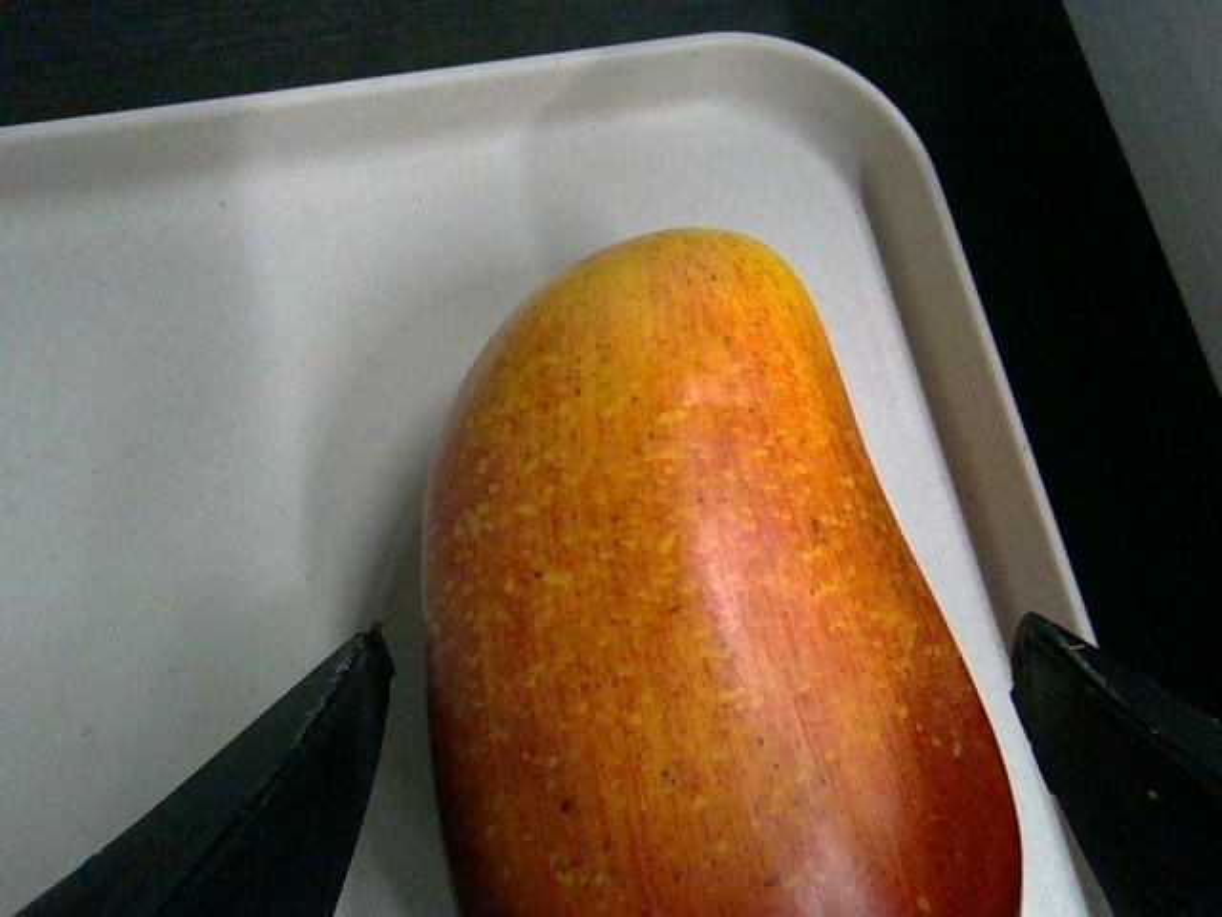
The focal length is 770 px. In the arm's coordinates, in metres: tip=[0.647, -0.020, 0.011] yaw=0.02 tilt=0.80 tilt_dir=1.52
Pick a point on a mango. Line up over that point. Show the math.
Mango: pixel (707, 614)
Spot straight below the gripper: (697, 649)
Offset right in the picture ≈ -0.004 m
Offset up in the picture ≈ 0.001 m
Picture right, in the arm's axes = (cos(yaw), sin(yaw)) = (cos(0.02), sin(0.02)) = (1.000, 0.020)
Picture up, in the arm's axes = (-sin(yaw), cos(yaw)) = (-0.020, 1.000)
Move = offset right * picture right + offset up * picture up = -0.004 * (1.000, 0.020) + 0.001 * (-0.020, 1.000) = (-0.004, 0.001) m
Goal = tip + move = (0.647, -0.020) + (-0.004, 0.001) = (0.643, -0.019) m
Distance to move = sqrt((-0.004)^2 + 0.001^2) = 0.004 m
Already lined up (within 0.02 m)? 0.004 < 0.02, so yes
